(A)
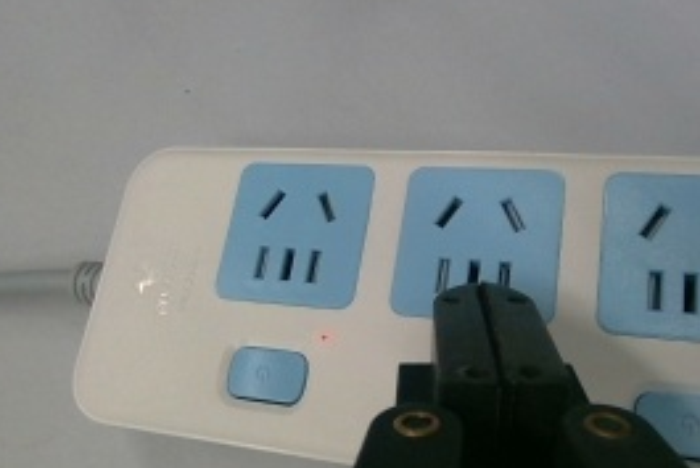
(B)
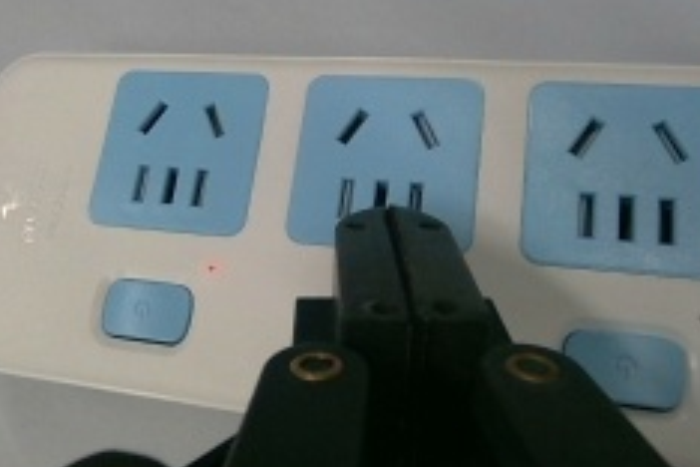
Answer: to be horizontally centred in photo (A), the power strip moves left.
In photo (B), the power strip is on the right.
